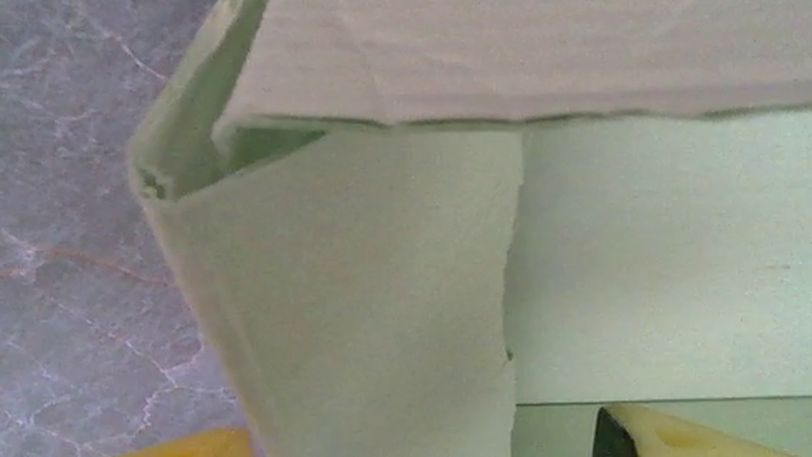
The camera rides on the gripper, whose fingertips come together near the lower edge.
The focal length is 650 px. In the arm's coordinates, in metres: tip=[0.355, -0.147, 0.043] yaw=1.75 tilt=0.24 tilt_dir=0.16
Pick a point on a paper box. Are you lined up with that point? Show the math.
Paper box: pixel (715, 230)
Spot straight below the gripper: (421, 292)
Error right in the image ≈ 0.047 m
Error up in the image ≈ 0.015 m
Image right, in the arm's axes = (cos(yaw), sin(yaw)) = (cos(1.75), sin(1.75)) = (-0.178, 0.984)
Image up, in the arm's axes = (-sin(yaw), cos(yaw)) = (-0.984, -0.178)
Move = error right × image right + error up × image up = 0.047 × (-0.178, 0.984) + 0.015 × (-0.984, -0.178) = (-0.023, 0.044) m
Target = tip + move = (0.355, -0.147) + (-0.023, 0.044) = (0.332, -0.103) m
Length of the move = √((-0.023)² + 0.044²) = 0.050 m
Lined up (within 0.02 m)? 0.050 ≥ 0.02, so no
